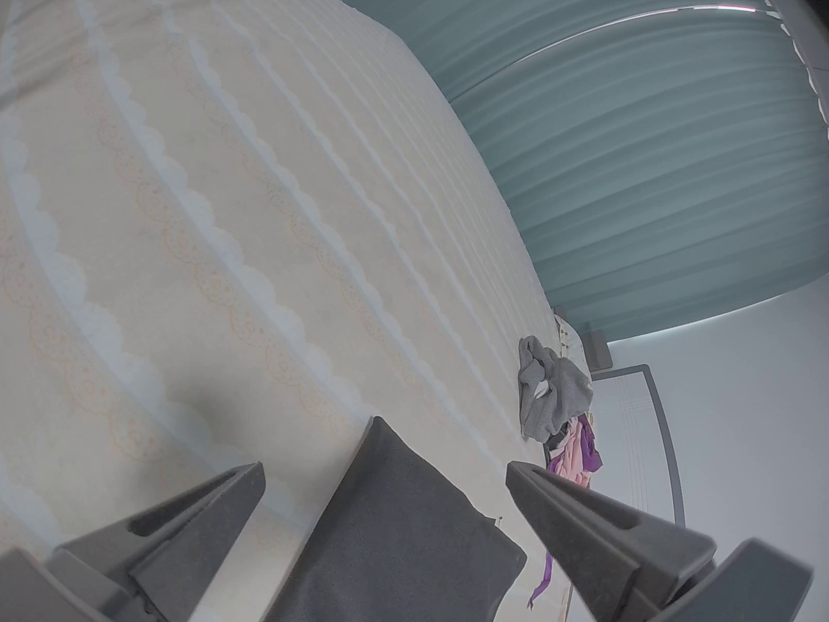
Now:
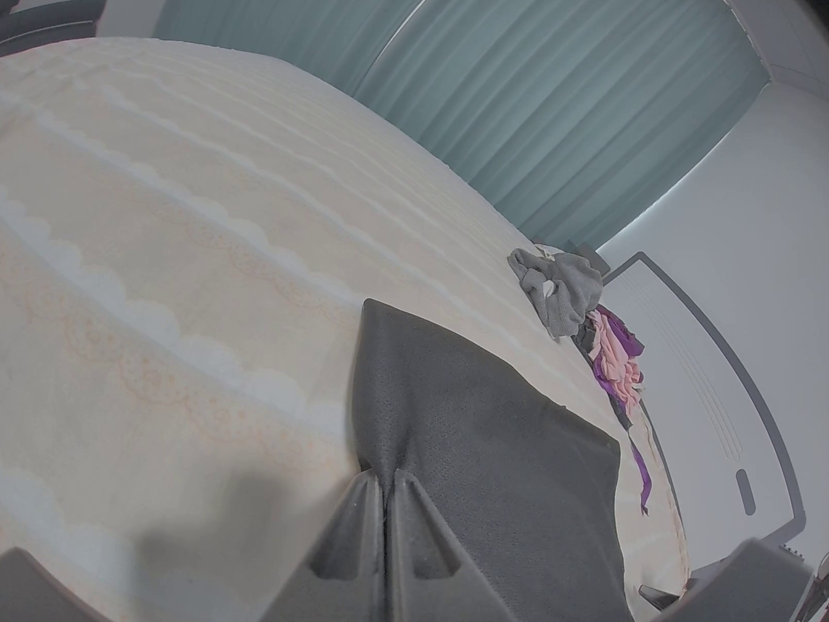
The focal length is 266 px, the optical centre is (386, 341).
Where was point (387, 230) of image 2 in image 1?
[418, 318]
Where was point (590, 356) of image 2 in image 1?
[551, 454]
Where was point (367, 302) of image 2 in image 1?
[374, 420]
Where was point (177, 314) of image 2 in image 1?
[210, 421]
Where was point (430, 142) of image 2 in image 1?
[503, 176]
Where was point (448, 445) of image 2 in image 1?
[383, 553]
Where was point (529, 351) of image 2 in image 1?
[492, 454]
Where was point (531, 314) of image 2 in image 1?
[513, 412]
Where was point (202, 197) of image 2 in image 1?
[254, 264]
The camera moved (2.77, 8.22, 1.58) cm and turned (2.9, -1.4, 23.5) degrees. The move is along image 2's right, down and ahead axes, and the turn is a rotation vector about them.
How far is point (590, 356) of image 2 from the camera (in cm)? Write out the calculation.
Same point in image 1: (551, 454)
Lens distortion: too large to triangulate
Depth: about 51.2 cm
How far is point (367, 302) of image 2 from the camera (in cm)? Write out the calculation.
Same point in image 1: (374, 420)
Lens distortion: small
With the camera's turn undone = (374, 420) rotated by (-2.9, 1.4, -23.5) degrees = (416, 431)
Parallax in y = 431 - 302 = 129 px
Pixels from centre = 431 - 341 = 90 px
Depth = (focal length * move down - pixels from centre * move ahead) / parallax = (266 * 8.22 - 90 * 1.58) / 129 = (2186.52 - 142.2) / 129 = 2044.32 / 129 = 15.8 cm
